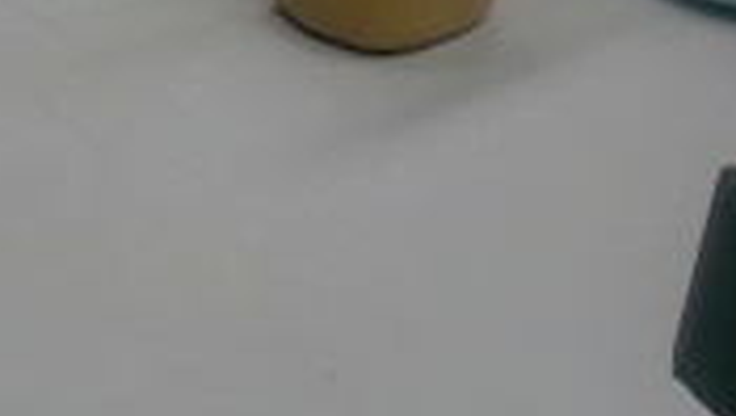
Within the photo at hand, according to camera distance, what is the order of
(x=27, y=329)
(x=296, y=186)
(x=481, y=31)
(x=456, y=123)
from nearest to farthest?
1. (x=27, y=329)
2. (x=296, y=186)
3. (x=456, y=123)
4. (x=481, y=31)

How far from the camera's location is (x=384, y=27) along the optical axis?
300 millimetres

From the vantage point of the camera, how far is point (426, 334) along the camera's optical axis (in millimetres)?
201

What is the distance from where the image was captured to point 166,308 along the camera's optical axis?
0.631 ft

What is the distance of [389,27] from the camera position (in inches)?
11.84

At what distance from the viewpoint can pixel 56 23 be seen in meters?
0.297

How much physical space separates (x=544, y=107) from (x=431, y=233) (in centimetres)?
8.2

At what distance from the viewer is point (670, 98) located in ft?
1.028

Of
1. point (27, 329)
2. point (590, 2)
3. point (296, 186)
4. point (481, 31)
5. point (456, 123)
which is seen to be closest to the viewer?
point (27, 329)

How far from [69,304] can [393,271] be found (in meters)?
0.075

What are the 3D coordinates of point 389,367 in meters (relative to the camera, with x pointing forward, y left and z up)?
(0.191, -0.004, -0.033)

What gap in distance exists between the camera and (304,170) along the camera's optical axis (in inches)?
9.71

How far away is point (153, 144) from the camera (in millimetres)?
244

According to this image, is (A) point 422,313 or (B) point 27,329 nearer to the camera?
(B) point 27,329

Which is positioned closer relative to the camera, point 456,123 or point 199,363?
point 199,363

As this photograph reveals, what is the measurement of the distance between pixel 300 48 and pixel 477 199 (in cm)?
9.3

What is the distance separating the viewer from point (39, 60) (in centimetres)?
27.4

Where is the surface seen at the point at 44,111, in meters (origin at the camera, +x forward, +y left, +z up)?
(0.250, 0.092, 0.028)

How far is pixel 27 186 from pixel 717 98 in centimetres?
21.9

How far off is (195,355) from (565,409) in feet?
0.245

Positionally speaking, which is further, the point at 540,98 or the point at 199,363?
the point at 540,98

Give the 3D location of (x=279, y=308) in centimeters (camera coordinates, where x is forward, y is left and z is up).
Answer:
(19.9, 2.0, -2.2)

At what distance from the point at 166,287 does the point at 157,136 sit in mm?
64
